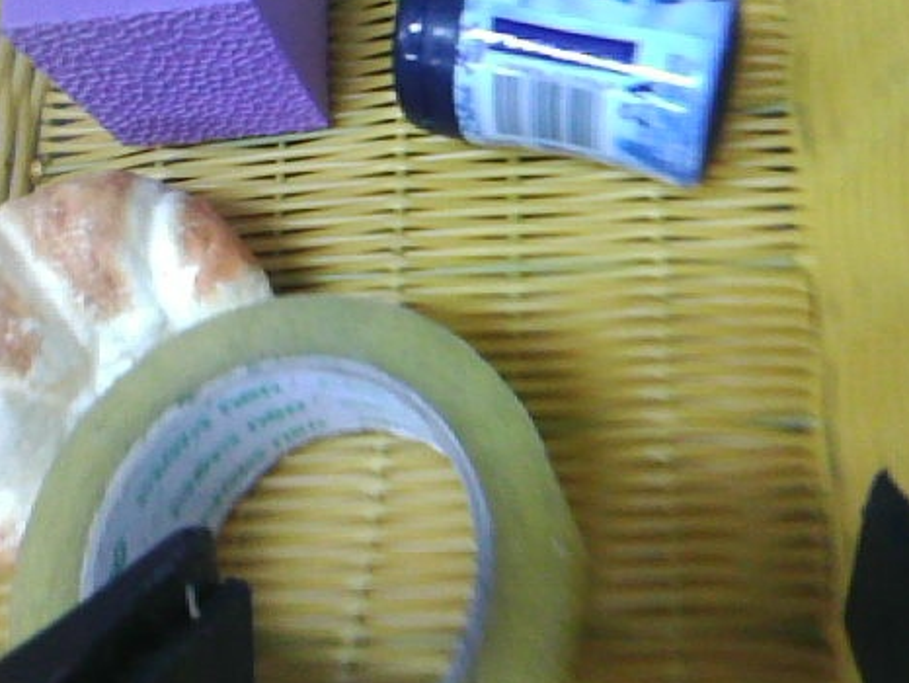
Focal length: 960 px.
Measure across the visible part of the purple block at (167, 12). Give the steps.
Actual size ≈ 8.3 cm
Opposite edges: (2, 12), (326, 12)
Size in the image = 326 - 2 = 324 px
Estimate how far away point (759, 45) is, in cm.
26.6
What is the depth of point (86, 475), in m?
0.205
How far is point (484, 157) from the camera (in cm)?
27.0
